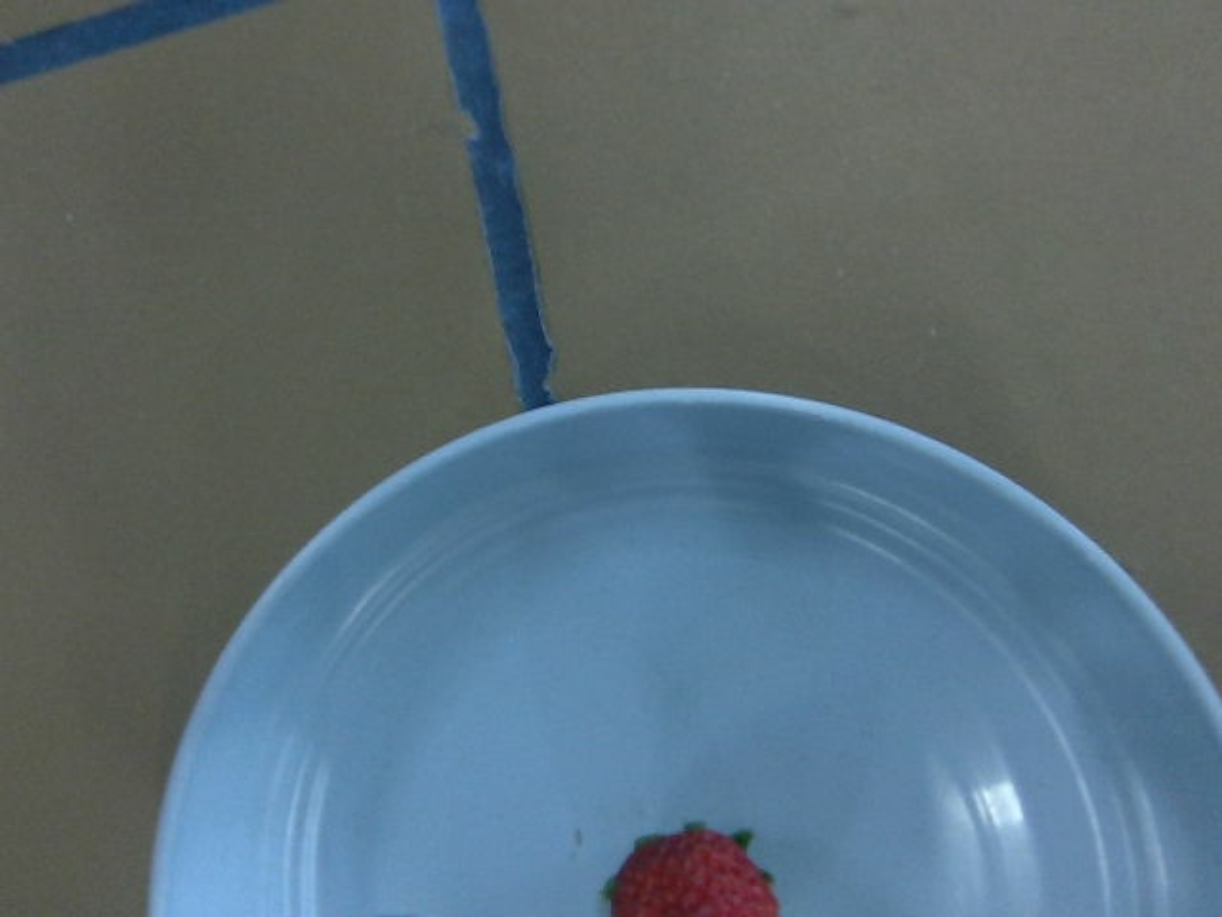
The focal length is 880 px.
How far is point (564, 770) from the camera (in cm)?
17.8
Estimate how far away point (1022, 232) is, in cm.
17.6
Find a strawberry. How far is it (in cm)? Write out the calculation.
Position in the image: (692, 877)
Opposite edges: (619, 869), (762, 869)
Apparent size = 762 - 619 = 143 px
Real size ~ 2.8 cm
Distance = focal length * real size / apparent size = 880 * 2.8 / 143 = 17.2 cm
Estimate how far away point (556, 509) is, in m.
0.174
